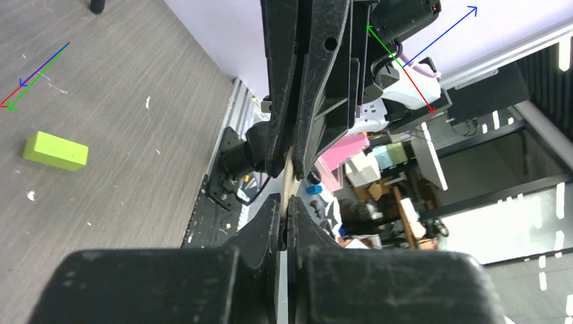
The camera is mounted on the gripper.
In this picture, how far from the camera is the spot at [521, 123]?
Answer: 423 cm
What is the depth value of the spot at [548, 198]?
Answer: 358 cm
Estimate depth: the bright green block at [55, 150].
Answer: 31 cm
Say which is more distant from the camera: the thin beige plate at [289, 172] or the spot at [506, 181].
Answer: The spot at [506, 181]
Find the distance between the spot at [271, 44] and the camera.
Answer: 18 cm
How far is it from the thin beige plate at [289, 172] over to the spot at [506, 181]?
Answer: 477 cm
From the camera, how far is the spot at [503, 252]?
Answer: 345 cm
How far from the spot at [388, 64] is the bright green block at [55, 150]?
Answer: 38 cm
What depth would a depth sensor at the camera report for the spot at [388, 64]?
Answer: 33 cm
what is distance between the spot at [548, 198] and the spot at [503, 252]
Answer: 92 cm
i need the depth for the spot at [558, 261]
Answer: 320 cm
